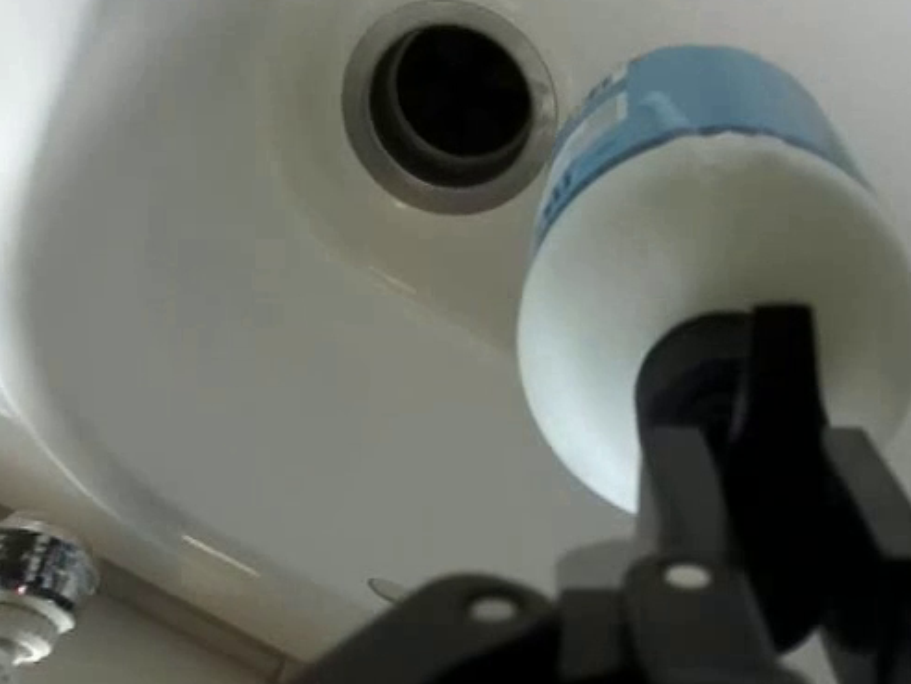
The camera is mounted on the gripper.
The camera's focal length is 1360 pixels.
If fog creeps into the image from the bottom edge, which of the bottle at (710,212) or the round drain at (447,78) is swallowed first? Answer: The bottle
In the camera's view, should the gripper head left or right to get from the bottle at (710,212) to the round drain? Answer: Left
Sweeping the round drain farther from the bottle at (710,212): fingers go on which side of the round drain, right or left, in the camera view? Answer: Right
